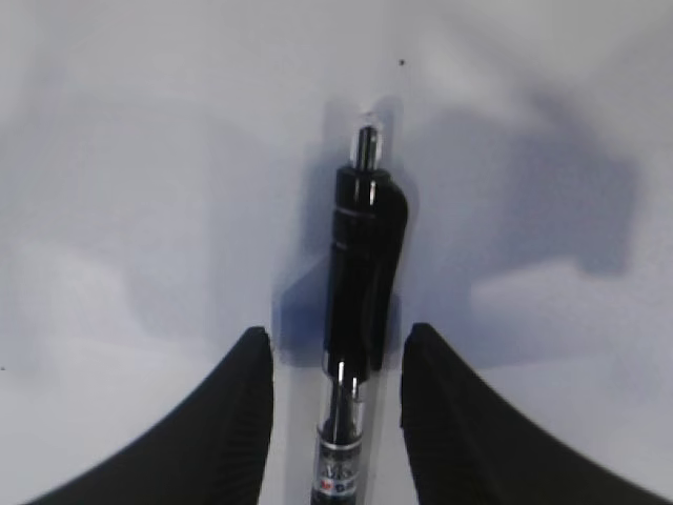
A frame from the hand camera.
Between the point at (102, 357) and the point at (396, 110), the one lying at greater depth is the point at (102, 357).
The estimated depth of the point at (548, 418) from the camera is 13 cm.
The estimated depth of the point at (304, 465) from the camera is 14 cm.
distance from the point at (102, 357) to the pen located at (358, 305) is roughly 7 cm
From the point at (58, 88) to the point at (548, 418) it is 14 cm.
